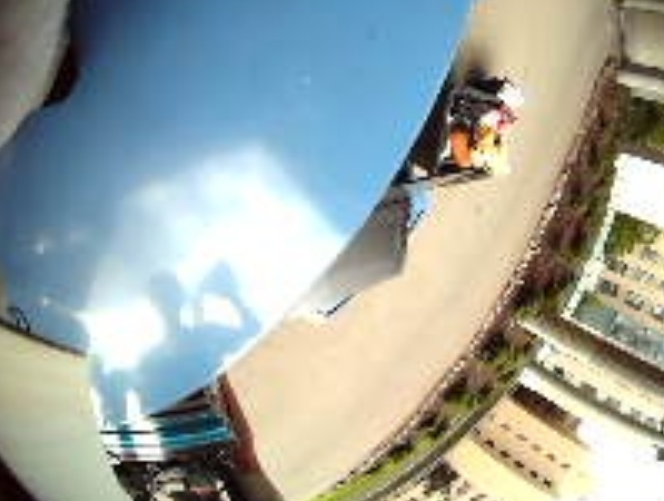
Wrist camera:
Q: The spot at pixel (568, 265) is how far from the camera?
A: 357.9 cm
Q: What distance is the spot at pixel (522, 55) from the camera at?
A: 111.7 cm
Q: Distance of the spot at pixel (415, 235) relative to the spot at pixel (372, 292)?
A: 42.0 cm
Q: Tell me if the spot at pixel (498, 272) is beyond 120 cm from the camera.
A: yes
